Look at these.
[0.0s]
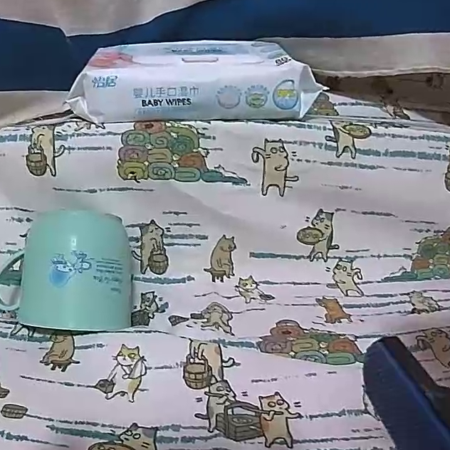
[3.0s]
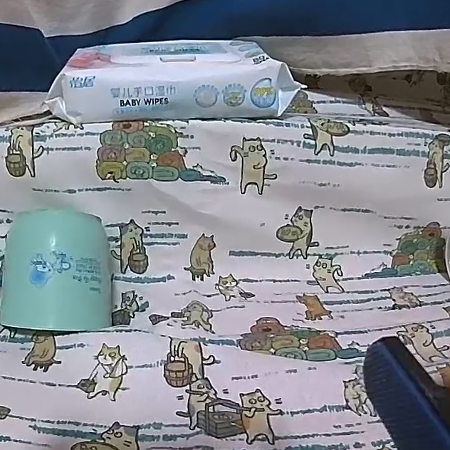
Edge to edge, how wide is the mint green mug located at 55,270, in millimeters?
I'd estimate 87 millimeters.

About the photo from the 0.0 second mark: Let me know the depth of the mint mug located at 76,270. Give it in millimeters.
It's roughly 309 millimeters from the lens.

